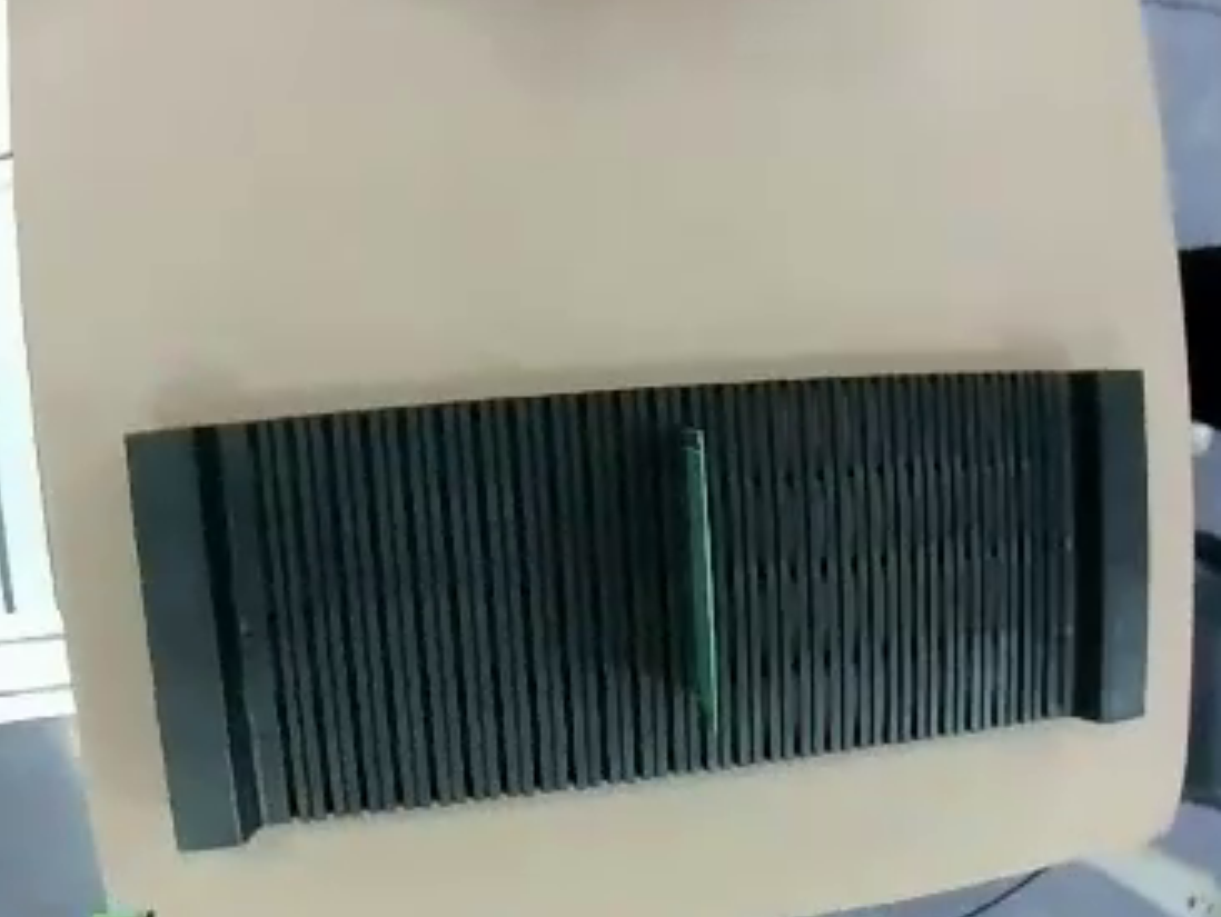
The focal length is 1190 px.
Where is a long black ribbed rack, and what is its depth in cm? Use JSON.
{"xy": [558, 591], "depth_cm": 52.2}
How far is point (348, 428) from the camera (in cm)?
49.6
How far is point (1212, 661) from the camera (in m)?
1.168
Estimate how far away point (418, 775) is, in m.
0.524
